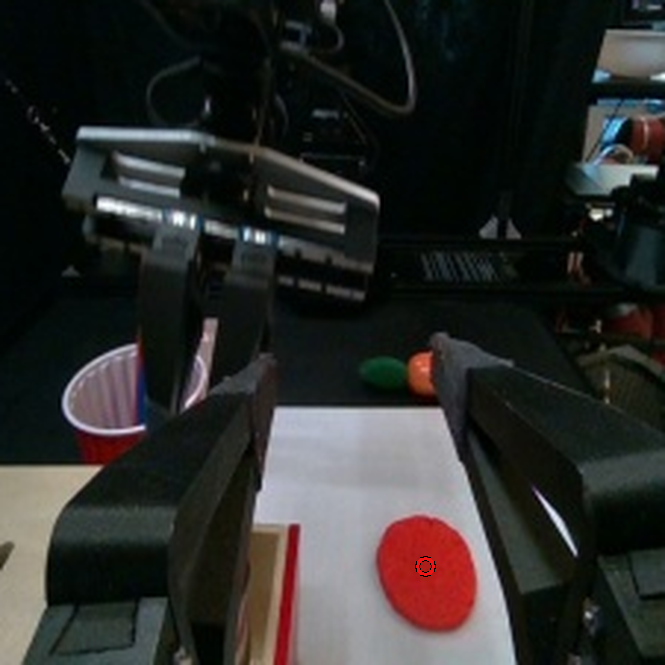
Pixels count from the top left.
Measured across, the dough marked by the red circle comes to 8.0 cm.
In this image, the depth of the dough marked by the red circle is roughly 38.3 cm.
